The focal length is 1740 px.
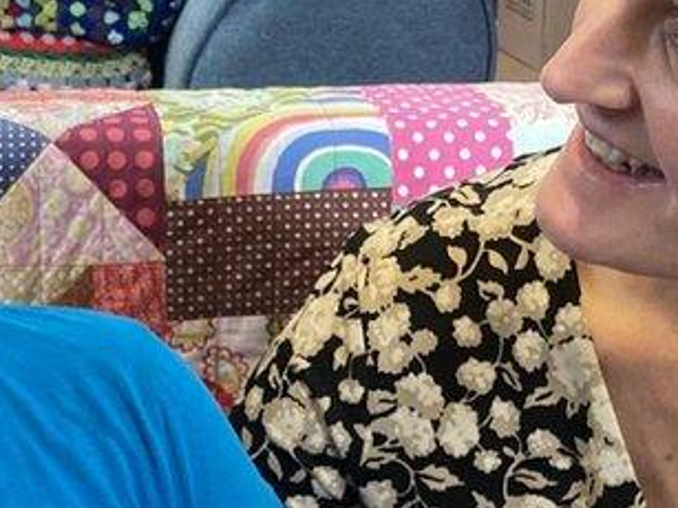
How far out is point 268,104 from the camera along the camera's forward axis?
1489mm

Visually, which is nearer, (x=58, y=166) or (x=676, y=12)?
(x=676, y=12)

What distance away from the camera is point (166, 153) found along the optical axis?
1.43m

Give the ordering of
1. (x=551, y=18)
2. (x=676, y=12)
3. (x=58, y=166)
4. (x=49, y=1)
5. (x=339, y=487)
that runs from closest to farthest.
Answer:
(x=676, y=12)
(x=339, y=487)
(x=58, y=166)
(x=49, y=1)
(x=551, y=18)

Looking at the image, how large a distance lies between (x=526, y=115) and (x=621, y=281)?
0.40 meters

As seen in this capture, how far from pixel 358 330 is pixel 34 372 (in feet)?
1.09

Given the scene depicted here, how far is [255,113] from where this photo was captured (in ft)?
4.83

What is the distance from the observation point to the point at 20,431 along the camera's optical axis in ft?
2.57

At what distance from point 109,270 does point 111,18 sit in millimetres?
780

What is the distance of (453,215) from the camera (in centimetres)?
114

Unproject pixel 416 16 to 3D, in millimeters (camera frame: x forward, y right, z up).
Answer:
(2122, 93, 288)

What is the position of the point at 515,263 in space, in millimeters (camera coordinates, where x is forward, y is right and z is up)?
(1106, 111, -6)

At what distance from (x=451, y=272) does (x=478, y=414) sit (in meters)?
0.09

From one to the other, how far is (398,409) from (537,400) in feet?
0.28

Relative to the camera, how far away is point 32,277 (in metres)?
1.44

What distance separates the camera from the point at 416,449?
1.09 m

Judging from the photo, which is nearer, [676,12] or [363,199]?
[676,12]

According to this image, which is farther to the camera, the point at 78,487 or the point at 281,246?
the point at 281,246

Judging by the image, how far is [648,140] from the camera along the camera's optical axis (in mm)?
954

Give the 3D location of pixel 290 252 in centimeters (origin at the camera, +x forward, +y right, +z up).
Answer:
(148, -4, 0)

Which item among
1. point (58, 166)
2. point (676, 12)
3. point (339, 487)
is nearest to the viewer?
point (676, 12)

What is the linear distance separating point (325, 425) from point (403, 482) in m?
0.06

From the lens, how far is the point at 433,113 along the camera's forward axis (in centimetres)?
150
